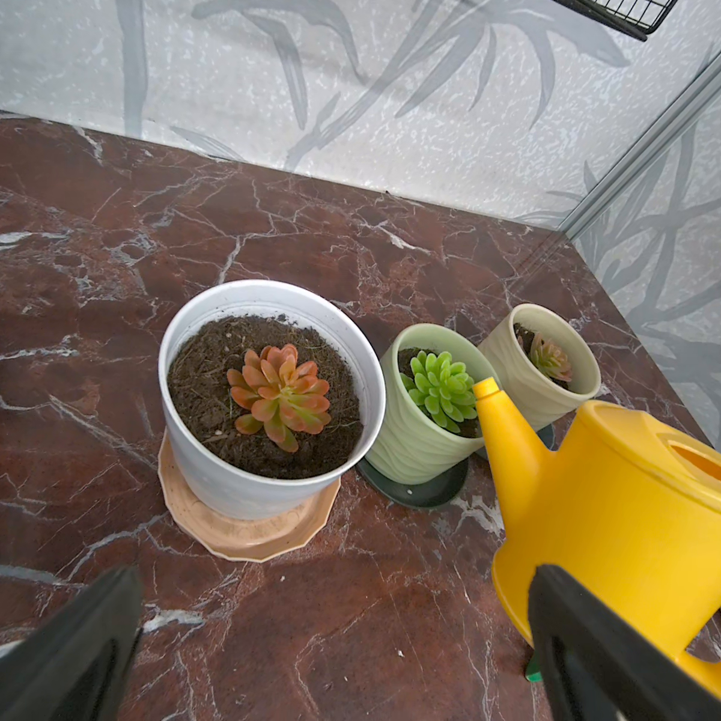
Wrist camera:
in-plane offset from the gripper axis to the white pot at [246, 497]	43 mm to the left / 67 mm down
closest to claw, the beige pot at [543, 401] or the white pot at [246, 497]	The white pot
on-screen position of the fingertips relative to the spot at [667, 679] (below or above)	Above
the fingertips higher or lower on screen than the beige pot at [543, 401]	Lower
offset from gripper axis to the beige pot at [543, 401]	193 mm to the right / 109 mm down
